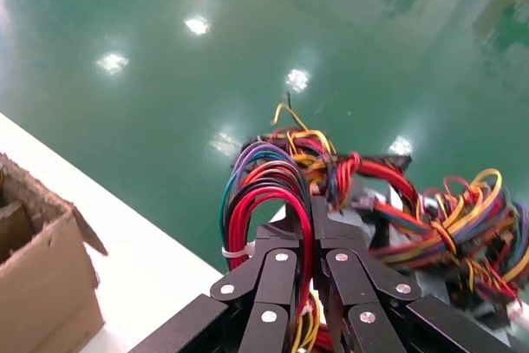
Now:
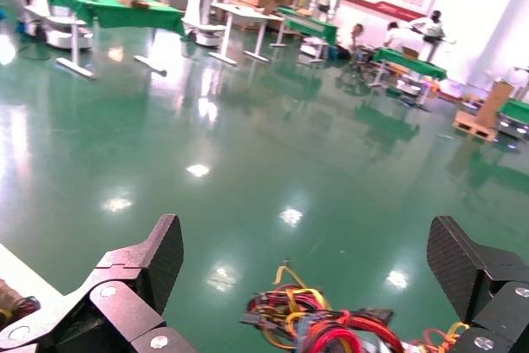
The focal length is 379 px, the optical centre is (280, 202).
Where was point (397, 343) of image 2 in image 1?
[412, 191]
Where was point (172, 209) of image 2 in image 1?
[169, 65]
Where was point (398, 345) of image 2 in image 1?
[412, 194]
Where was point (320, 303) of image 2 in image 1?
[325, 148]
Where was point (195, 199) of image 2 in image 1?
[191, 53]
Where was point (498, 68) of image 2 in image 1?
out of view
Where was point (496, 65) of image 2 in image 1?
out of view
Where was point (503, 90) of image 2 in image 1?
out of view
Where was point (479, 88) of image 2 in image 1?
out of view
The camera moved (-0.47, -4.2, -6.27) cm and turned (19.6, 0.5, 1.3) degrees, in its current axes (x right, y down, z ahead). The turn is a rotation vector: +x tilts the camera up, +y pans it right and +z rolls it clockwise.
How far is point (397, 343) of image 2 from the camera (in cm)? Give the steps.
Same point in image 1: (412, 191)
Lens distortion: small
Without the rotation = (412, 191) rotated by (-19.6, -0.5, -1.3) degrees = (416, 321)
Parallax in y = 321 - 343 = -22 px
Pixels from centre = 321 - 202 = 119 px
Depth = (focal length · move down - pixels from centre · move ahead) / parallax = (379 · (-4.2) - 119 · (-6.27)) / (-22) = (-1591.8 - (-746.13)) / (-22) = -845.67 / (-22) = 38.4 cm
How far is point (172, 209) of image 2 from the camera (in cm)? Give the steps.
Same point in image 1: (169, 65)
Lens distortion: small
Without the rotation = (169, 65) rotated by (-19.6, -0.5, -1.3) degrees = (171, 202)
Parallax in y = 202 - 209 = -7 px, too small to triangulate
Depth ≈ 194.3 cm
